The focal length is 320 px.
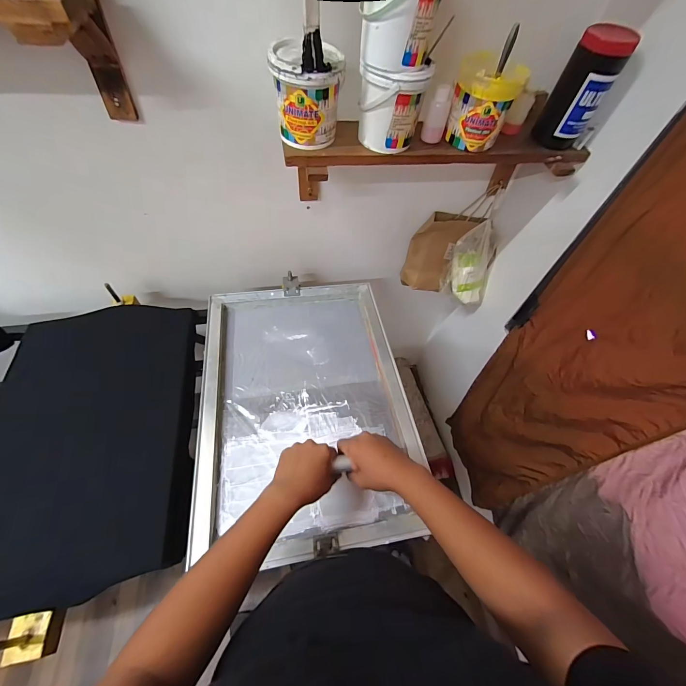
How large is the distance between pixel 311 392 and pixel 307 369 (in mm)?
64

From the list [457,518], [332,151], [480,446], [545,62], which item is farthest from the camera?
[480,446]

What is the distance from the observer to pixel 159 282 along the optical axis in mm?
1086

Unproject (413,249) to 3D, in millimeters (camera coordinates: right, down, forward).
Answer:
(230, -304, 1046)

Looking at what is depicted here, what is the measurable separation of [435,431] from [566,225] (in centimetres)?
108.4

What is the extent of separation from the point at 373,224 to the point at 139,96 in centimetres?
65.8

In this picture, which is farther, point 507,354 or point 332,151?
point 507,354

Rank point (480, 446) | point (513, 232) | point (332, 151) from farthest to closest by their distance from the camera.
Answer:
point (480, 446) > point (513, 232) > point (332, 151)

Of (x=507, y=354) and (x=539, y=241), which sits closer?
(x=539, y=241)

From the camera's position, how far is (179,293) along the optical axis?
1.09m

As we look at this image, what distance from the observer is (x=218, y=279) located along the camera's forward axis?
3.618 feet

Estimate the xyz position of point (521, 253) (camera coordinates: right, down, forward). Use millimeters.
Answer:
(511, -257, 915)

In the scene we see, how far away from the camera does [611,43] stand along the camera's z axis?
0.54 meters

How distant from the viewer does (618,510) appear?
727 millimetres

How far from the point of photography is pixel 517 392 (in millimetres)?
1004

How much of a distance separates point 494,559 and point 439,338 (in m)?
1.10

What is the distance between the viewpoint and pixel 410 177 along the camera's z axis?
3.054 feet

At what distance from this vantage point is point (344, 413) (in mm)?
739

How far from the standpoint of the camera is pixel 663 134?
0.56 metres

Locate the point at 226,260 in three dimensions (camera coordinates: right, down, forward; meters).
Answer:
(-0.392, -0.279, 1.078)

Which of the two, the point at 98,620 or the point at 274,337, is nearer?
the point at 274,337

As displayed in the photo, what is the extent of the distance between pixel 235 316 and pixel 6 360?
0.60 meters

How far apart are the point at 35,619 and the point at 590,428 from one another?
115.5 centimetres
